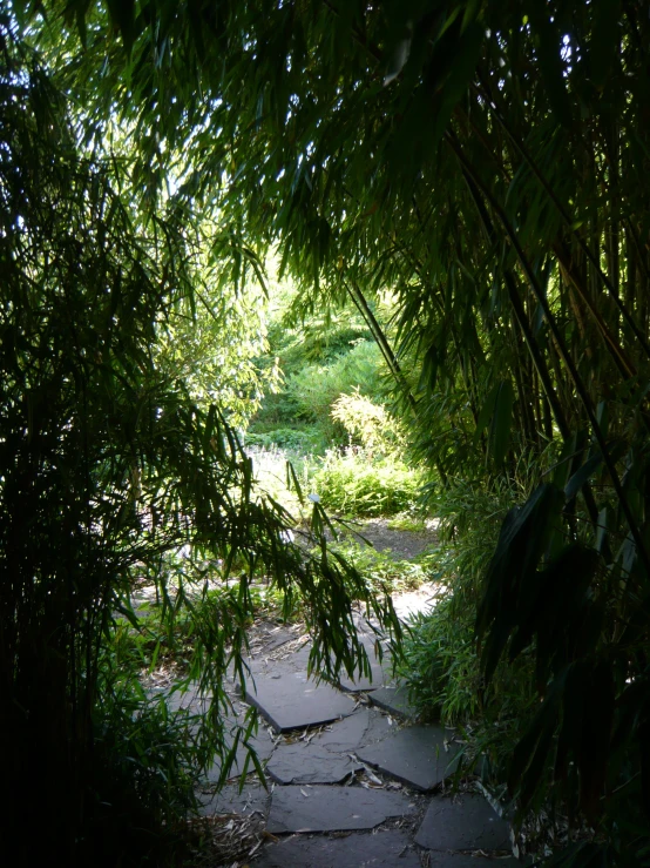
Can you tell how far the surface at (14, 545) is from the camera? I need it in centimeters. Leave out the unit. Answer: 306
The surface at (12, 609) vs the surface at (358, 742), which is nearer the lens? Answer: surface at (12, 609)
Say the depth of the stepping stone located at (333, 808). I need it in centimeters. Leave out the unit. Answer: 393
If I'm looking through this camera, how far away is the surface at (468, 471)? I need it in centimeters. Leave out the unit. Answer: 421
I'm wondering how far the stepping stone located at (333, 808) is from the surface at (12, 609). I need it in centimeters. Leave out the unit. Answer: 145
Using depth, how far is the surface at (14, 545) from the surface at (468, 471)? I need it in centimeters. Leave out the unit. Answer: 180
